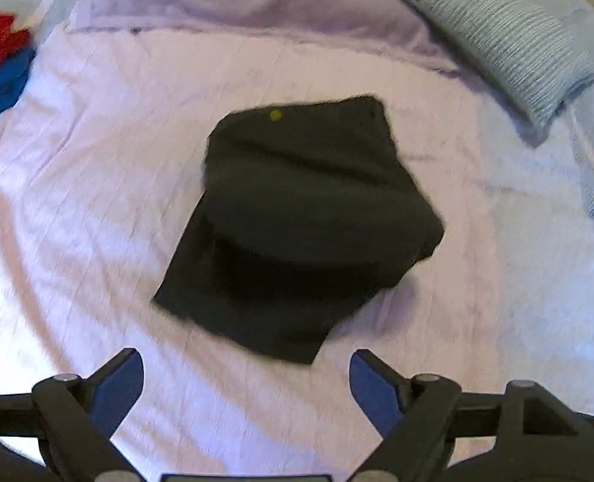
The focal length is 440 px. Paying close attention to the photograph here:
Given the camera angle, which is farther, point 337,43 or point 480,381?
point 337,43

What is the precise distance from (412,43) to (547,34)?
273 millimetres

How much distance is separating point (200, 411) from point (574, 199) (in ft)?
2.127

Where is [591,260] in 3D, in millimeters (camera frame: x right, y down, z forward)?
(448, 24, 557)

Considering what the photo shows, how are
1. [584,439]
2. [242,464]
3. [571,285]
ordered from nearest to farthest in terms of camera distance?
[584,439] → [242,464] → [571,285]

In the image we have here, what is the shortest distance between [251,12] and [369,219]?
51.7cm

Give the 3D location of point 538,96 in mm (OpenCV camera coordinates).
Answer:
(424, -253, 654)

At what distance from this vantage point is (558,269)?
1.768ft

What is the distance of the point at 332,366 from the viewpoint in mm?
438

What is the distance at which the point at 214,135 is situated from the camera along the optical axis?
0.523m

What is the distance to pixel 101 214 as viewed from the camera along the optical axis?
0.500m

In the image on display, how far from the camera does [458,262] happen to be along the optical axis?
0.528 m

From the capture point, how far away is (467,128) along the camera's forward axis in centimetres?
68.3

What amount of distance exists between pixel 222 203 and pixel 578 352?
479mm

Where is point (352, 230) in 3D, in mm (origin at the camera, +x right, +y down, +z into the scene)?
(52, -10, 413)

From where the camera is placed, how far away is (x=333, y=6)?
72.5 cm

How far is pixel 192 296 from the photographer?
44.7 cm

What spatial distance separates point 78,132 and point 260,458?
1.664ft

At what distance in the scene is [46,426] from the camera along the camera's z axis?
0.075 m

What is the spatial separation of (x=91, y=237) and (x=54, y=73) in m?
0.365

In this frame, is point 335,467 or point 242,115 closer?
point 335,467

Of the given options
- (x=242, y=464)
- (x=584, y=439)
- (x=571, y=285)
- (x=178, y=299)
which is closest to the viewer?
(x=584, y=439)
